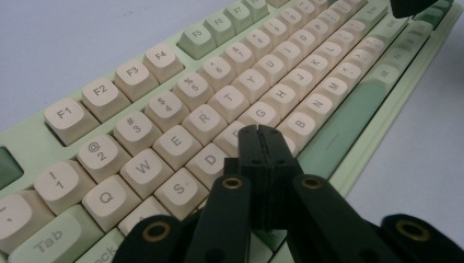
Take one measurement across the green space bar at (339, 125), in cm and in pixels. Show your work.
Actual size ~ 1.7 cm
Opposite edges: (330, 118), (355, 138)
Size in pixels = sqrt((355 - 330)**2 + (138 - 118)**2) = 32 px
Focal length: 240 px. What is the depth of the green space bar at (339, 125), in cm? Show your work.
Distance = focal length * actual size / size in pixels = 240 * 1.7 / 32 = 12.8 cm
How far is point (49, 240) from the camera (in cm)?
8.9
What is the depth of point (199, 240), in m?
0.050
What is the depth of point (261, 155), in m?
0.077
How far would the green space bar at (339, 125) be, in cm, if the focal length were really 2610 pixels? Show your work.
Distance = focal length * actual size / size in pixels = 2610 * 1.7 / 32 = 138.7 cm
